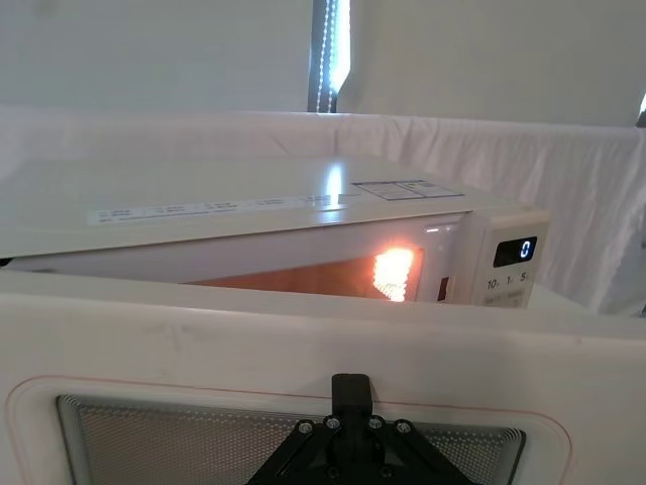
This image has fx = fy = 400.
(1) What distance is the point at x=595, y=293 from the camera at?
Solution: 117.1 centimetres.
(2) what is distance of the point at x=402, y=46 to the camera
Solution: 83.8 centimetres.
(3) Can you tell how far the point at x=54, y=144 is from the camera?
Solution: 44.1 centimetres.
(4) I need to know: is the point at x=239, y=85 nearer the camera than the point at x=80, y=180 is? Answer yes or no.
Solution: No.
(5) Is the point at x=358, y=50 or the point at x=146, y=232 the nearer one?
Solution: The point at x=146, y=232.
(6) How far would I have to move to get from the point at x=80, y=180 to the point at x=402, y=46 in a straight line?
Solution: 71.4 centimetres.
